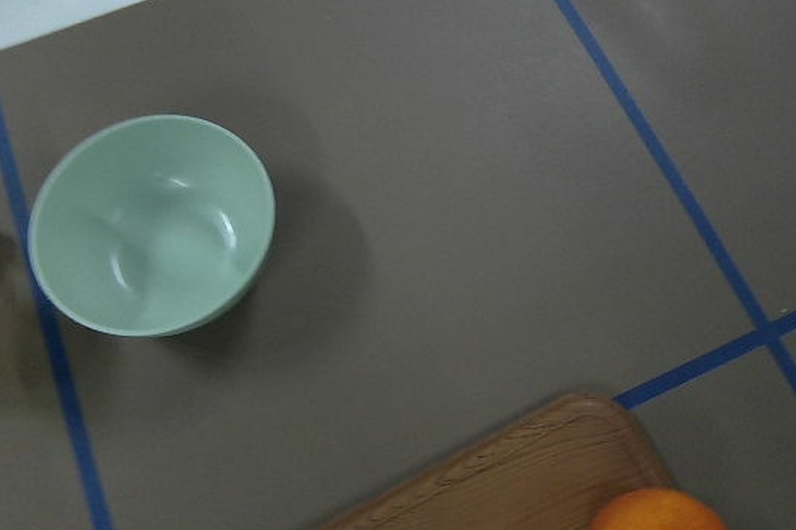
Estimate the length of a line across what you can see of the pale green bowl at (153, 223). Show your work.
Real span: about 13.8 cm
Edge pixels: (30, 225), (275, 225)
Span in the image = 275 - 30 = 245 px
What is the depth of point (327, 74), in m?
0.497
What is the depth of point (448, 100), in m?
0.489
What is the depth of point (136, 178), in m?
0.433
